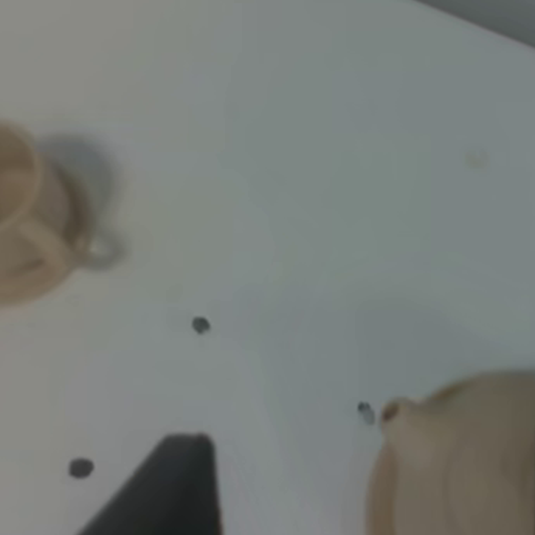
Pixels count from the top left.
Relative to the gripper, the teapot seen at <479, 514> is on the right.
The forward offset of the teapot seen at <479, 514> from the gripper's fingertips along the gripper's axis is 5.0 in.
